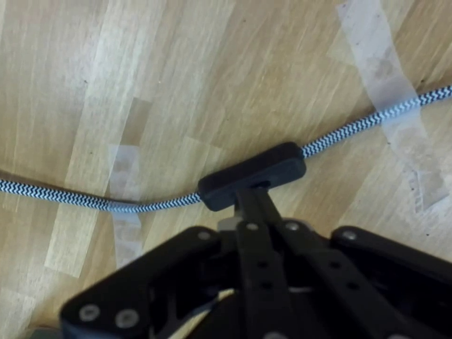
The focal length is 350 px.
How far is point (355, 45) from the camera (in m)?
0.166
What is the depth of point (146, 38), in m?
0.173
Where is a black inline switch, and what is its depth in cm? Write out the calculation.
Pixel: (276, 167)
Endpoints: (200, 197), (302, 156)
Size in the image = √((302 − 200)² + (197 − 156)²) = 110 px
Physical size ≈ 5.6 cm
Depth = focal length × physical size ÷ size in the image = 350 × 5.6 ÷ 110 = 17.8 cm
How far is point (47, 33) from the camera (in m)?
0.177
